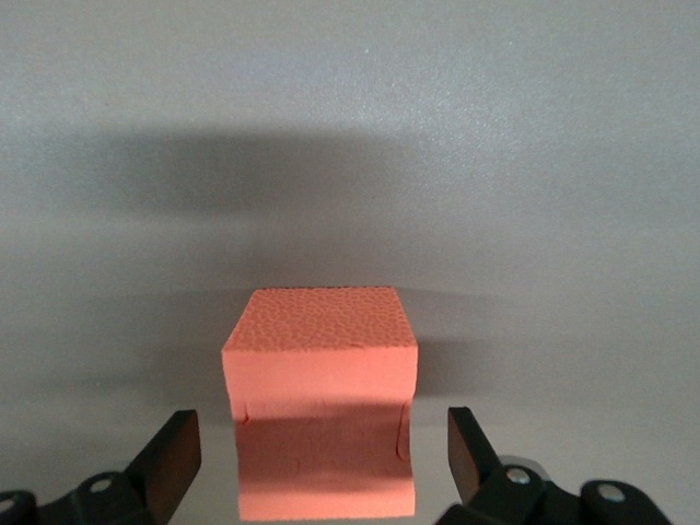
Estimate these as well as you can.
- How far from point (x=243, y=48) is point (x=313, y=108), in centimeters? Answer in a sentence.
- distance from point (x=313, y=108) to point (x=243, y=48) is roughly 3.2 cm
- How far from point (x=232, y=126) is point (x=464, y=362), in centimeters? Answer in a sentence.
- distance from point (x=464, y=362) to point (x=232, y=126) is roughly 13.7 cm
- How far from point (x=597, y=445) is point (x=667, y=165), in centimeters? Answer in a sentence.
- distance from point (x=667, y=165) to point (x=597, y=445) is roughly 13.0 cm
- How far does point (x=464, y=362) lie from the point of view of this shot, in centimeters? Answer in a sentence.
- In camera coordinates, point (x=464, y=362) has a depth of 18.6 cm.
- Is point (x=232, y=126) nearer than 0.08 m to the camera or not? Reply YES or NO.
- NO
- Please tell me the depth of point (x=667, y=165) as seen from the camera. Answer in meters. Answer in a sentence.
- Point (x=667, y=165) is at a depth of 0.165 m.
